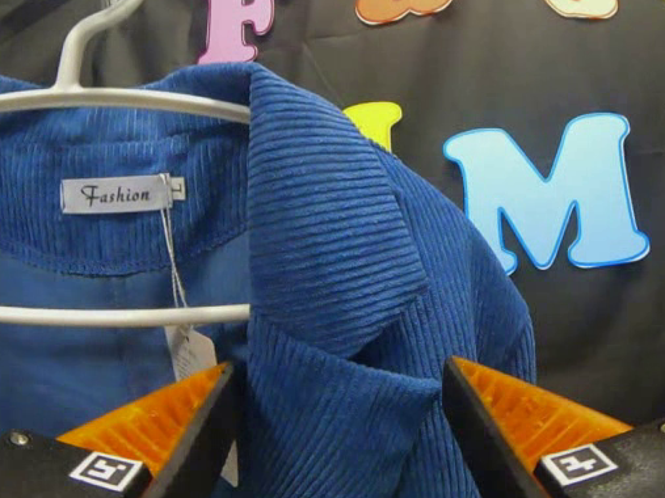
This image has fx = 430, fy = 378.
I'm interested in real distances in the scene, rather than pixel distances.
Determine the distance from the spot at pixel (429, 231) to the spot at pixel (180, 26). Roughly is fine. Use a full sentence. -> The estimated distance from the spot at pixel (180, 26) to the spot at pixel (429, 231) is 110 centimeters.
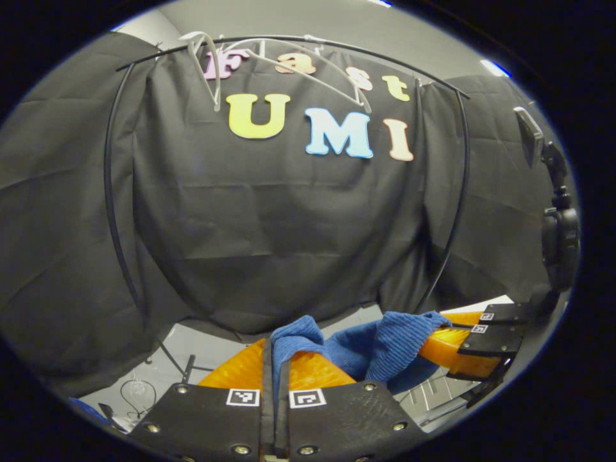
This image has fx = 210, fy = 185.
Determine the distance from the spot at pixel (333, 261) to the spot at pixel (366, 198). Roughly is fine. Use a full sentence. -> The estimated distance from the spot at pixel (366, 198) to the spot at pixel (333, 261) is 26 centimeters.
